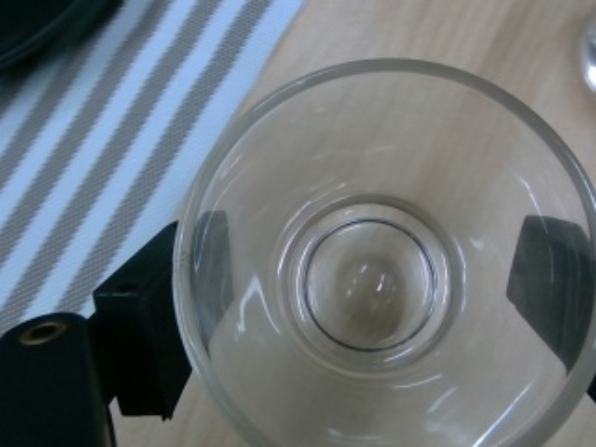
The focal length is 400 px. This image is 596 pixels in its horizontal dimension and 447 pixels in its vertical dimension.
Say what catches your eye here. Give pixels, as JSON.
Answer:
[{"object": "clear round drinking glass", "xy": [392, 252]}]

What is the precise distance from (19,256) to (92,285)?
0.040 m

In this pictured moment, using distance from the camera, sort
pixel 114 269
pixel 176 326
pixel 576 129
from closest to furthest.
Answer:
pixel 176 326
pixel 576 129
pixel 114 269

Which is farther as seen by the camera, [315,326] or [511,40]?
[511,40]

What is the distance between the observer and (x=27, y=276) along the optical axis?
197 millimetres

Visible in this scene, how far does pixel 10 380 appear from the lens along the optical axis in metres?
0.058

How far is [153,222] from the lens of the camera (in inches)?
7.51

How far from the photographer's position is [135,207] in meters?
0.193

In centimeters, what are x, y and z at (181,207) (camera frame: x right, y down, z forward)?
(-5.3, -0.7, 18.9)

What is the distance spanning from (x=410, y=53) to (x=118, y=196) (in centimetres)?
15.2

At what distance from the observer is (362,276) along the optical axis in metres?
0.143

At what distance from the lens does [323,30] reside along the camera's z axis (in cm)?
19.1

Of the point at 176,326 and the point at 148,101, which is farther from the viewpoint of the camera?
the point at 148,101

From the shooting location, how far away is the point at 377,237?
0.143 meters

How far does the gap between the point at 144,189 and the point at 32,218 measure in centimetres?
5.7

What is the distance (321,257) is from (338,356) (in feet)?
0.115

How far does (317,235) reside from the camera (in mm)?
148

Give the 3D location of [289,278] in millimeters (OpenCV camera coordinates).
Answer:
(-3, 20, 147)
